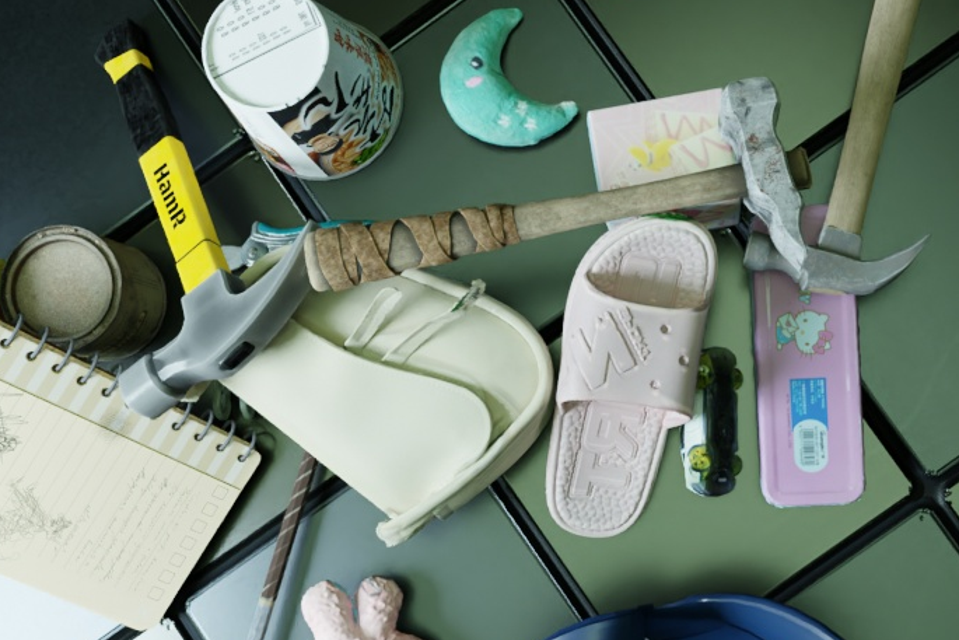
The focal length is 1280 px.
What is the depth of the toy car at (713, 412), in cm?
90.4
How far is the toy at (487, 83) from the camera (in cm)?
93.7
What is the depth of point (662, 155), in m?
0.85
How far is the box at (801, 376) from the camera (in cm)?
90.7
